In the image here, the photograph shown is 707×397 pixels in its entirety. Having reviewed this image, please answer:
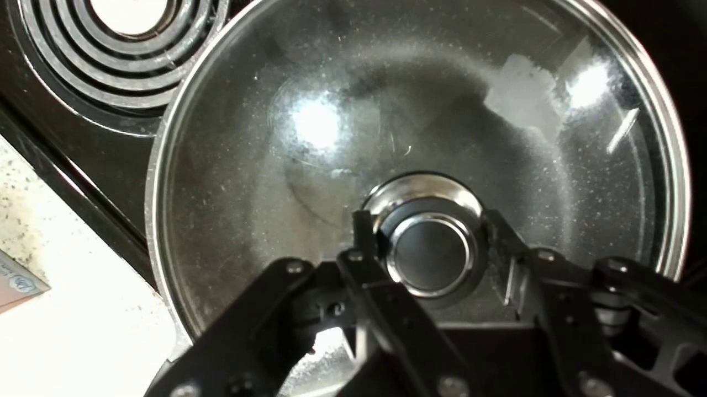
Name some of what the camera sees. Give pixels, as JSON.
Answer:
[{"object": "lid", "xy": [420, 122]}]

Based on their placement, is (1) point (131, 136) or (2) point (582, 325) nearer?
(2) point (582, 325)

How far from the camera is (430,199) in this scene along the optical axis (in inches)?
6.29

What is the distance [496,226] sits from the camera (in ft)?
0.501

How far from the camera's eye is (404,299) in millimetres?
97

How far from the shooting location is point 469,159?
25.8 cm

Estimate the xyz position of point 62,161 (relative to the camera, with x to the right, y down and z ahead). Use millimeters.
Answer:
(-212, -27, 294)

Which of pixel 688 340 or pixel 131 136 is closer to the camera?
pixel 688 340

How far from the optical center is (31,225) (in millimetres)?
359

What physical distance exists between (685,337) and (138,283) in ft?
1.259

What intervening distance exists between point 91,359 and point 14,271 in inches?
4.07

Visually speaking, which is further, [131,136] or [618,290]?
[131,136]

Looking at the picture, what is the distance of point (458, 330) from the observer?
3.80 inches

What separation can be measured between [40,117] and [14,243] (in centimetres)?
14.4

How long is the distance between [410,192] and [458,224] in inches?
0.90

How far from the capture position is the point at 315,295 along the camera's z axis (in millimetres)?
115

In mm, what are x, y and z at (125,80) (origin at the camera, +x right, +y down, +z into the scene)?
(-156, -81, 275)

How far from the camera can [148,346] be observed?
371mm
